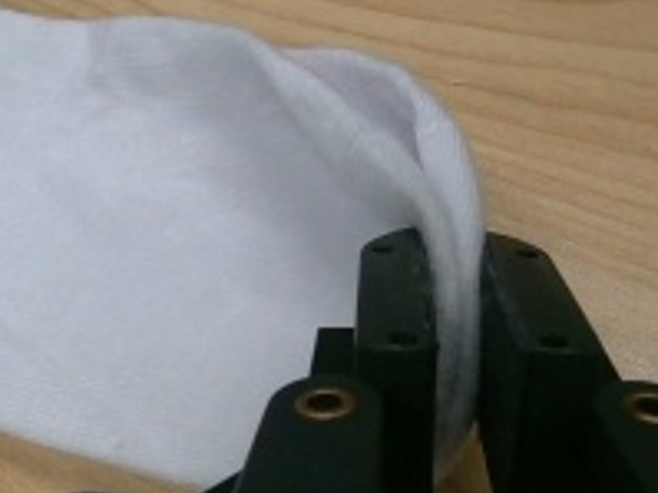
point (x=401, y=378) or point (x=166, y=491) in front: point (x=401, y=378)
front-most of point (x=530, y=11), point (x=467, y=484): point (x=467, y=484)
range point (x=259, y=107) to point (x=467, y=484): 8.1 centimeters
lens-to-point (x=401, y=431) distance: 7.5 centimeters
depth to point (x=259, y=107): 14.2 centimeters
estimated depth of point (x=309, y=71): 14.8 centimeters
